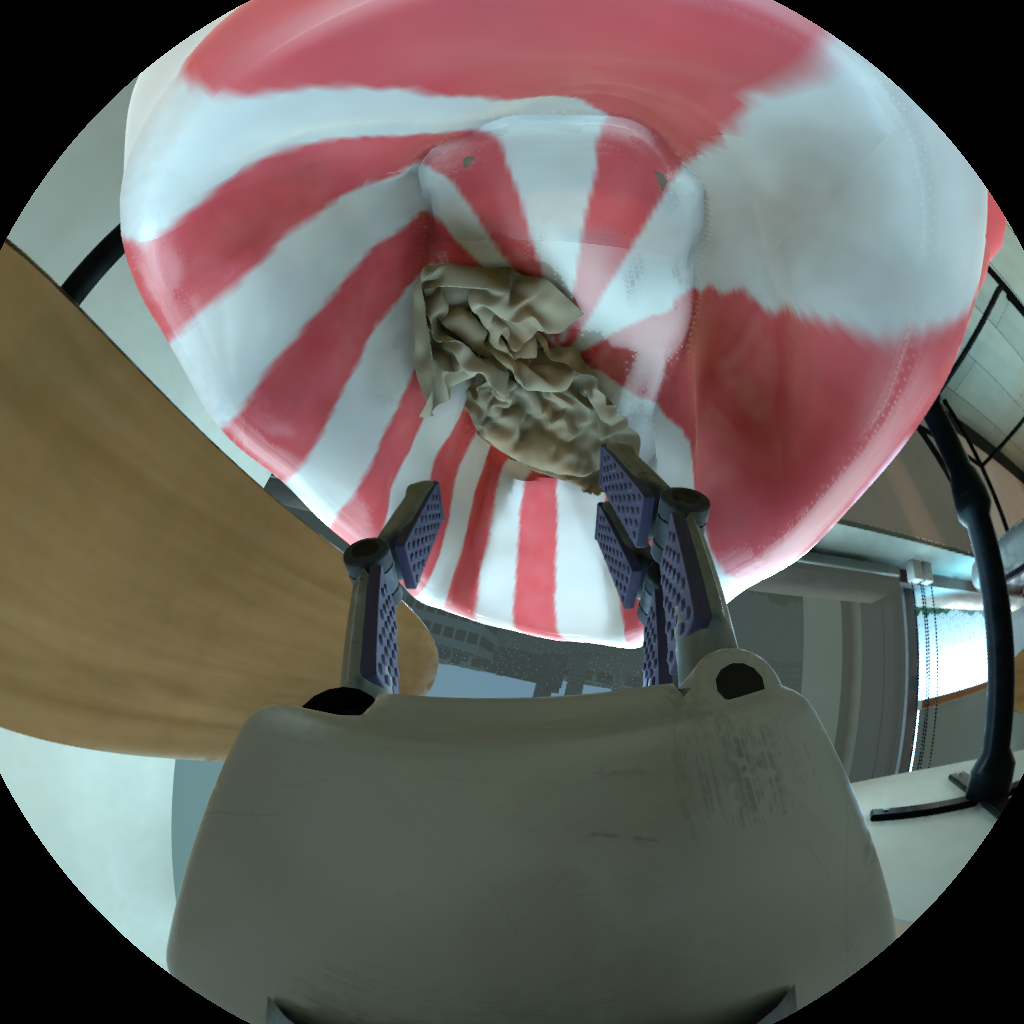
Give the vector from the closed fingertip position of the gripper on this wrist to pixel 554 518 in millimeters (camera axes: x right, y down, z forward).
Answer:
(34, 5, 172)

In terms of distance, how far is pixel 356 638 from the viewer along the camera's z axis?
66 mm

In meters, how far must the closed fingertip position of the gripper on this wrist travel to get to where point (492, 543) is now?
0.17

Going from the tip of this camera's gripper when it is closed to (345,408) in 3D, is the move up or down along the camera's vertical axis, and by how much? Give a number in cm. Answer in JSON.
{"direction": "up", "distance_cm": 4.4}

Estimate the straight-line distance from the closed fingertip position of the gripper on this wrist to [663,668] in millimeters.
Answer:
77

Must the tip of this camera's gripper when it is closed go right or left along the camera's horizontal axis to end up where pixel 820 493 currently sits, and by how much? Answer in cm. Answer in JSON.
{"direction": "right", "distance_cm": 6.1}

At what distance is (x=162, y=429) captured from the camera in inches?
3.89

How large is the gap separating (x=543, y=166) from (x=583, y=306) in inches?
3.15

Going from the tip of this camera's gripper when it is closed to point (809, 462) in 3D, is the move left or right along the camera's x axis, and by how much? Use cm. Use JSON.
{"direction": "right", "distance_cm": 5.9}

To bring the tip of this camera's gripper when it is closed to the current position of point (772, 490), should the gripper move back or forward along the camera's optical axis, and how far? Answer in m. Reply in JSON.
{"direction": "back", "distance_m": 0.060}

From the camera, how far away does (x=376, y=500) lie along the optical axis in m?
0.16

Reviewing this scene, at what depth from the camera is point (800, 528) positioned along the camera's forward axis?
6.1cm

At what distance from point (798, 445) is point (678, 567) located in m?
0.04

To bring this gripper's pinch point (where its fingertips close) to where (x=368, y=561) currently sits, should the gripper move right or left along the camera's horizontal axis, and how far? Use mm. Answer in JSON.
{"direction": "left", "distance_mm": 43}

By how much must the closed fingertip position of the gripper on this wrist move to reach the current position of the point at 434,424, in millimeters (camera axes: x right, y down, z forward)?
(-52, -56, 79)

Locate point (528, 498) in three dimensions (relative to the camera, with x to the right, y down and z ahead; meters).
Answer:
(0.015, -0.012, 0.312)

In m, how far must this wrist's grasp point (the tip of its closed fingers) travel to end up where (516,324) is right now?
0.10

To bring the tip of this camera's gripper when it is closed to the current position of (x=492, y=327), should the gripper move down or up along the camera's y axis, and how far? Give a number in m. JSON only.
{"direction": "up", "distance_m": 0.090}

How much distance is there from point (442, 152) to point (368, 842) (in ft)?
0.69

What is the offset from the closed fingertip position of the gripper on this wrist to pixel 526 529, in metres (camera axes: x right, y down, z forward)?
(0.009, 0.014, 0.171)
